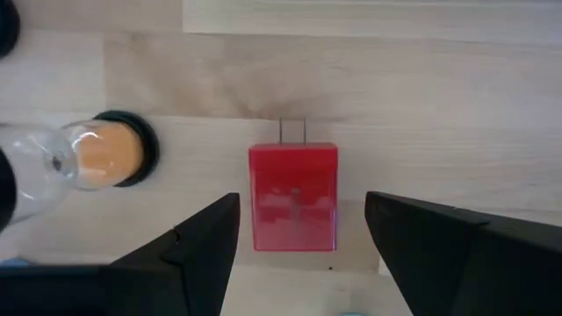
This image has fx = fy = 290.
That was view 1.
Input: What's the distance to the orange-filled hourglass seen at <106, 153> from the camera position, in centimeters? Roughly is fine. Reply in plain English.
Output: Around 14 cm.
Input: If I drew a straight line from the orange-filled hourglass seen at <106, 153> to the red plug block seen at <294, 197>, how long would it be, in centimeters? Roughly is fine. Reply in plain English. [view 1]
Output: I get 10 cm.
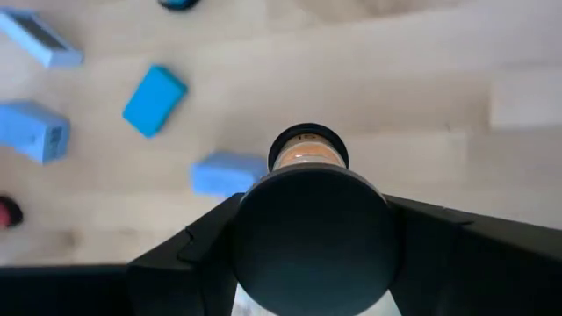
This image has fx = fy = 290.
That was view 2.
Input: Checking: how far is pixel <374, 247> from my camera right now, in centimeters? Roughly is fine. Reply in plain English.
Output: Roughly 7 cm.
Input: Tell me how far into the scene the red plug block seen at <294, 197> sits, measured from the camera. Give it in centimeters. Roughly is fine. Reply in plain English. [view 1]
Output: About 14 cm.
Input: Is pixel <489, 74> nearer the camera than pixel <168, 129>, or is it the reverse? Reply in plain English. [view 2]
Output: Should be pixel <489, 74>.
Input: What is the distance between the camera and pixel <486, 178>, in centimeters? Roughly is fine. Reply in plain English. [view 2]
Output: 24 cm.
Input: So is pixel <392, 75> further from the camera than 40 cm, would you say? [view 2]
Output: No.
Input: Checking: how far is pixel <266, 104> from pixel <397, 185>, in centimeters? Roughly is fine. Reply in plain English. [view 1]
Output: Roughly 9 cm in a straight line.
